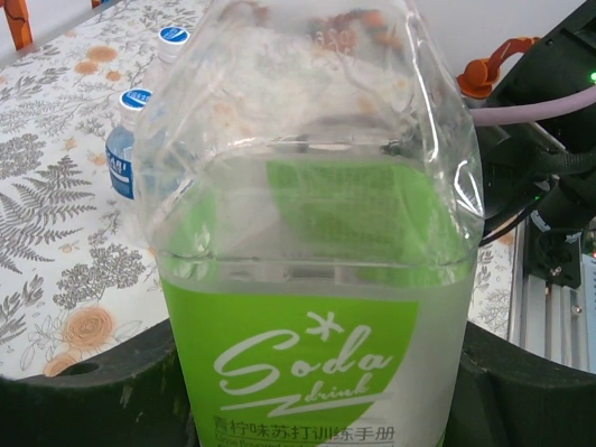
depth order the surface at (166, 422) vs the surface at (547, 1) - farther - The surface at (547, 1).
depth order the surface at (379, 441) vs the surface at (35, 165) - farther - The surface at (35, 165).
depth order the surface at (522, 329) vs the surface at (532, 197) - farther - The surface at (522, 329).
